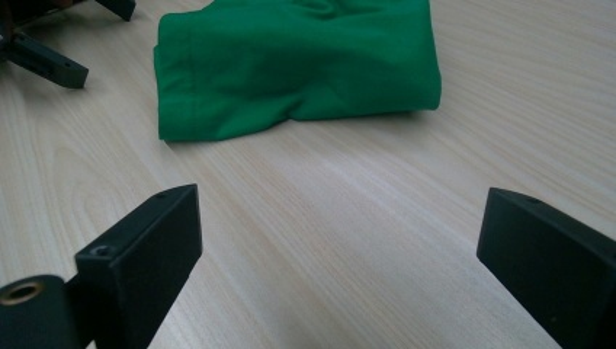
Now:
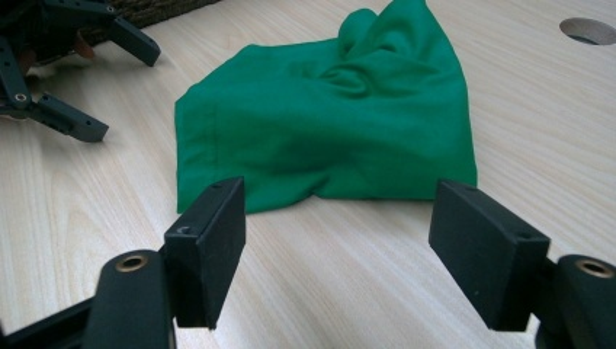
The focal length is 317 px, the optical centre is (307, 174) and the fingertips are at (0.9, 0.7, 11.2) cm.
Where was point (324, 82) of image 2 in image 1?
[294, 4]
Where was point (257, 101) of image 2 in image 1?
[229, 22]
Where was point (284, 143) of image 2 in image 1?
[257, 62]
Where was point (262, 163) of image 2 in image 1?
[238, 87]
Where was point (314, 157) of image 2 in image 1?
[287, 77]
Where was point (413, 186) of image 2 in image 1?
[382, 97]
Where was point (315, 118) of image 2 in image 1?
[285, 34]
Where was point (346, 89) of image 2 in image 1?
[315, 10]
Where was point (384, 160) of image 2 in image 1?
[352, 71]
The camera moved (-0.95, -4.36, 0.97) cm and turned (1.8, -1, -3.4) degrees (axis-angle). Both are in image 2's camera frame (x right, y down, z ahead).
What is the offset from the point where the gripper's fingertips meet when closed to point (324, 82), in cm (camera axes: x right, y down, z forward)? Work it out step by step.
Match in image 1: (294, 4)
Lens distortion: small
Corrected for the turn = (294, 4) rotated by (-1.8, 1, 3.4) degrees = (309, 16)
Shift in y = 16 - 82 = -66 px
Pixels from centre = 16 - 174 = -158 px
Depth = (focal length · move down - pixels from centre · move ahead) / shift = (317 · (-4.36) - (-158) · 0.97) / (-66) = (-1382.12 - (-153.26)) / (-66) = -1228.86 / (-66) = 18.6 cm
Right of the camera = (x - centre x) · depth / focal length = (324 - 307) · 18.6 / 317 = 1.0 cm
Down from the camera = (y - centre y) · depth / focal length = (82 - 174) · 18.6 / 317 = -5.4 cm
From the fingertips = (right, down, depth) - fingertips = (1.0, -5.4, 18.6) - (0.9, 0.7, 11.2) = (0.1, -6.1, 7.4) cm
If I closed now, would that point be between the fingertips? no
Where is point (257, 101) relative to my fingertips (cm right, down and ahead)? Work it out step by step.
Match in image 1: (229, 22)
Lens distortion: small
Corrected for the turn = (229, 22) rotated by (-1.8, 1, 3.4) degrees = (245, 31)
Shift in y = 31 - 101 = -70 px
Pixels from centre = 31 - 174 = -143 px
Depth = (focal length · move down - pixels from centre · move ahead) / shift = (317 · (-4.36) - (-143) · 0.97) / (-70) = (-1382.12 - (-138.71)) / (-70) = -1243.41 / (-70) = 17.8 cm
Right of the camera = (x - centre x) · depth / focal length = (257 - 307) · 17.8 / 317 = -2.8 cm
Down from the camera = (y - centre y) · depth / focal length = (101 - 174) · 17.8 / 317 = -4.1 cm
From the fingertips = (right, down, depth) - fingertips = (-2.8, -4.1, 17.8) - (0.9, 0.7, 11.2) = (-3.7, -4.8, 6.6) cm
If I closed now, would that point be between the fingertips? no
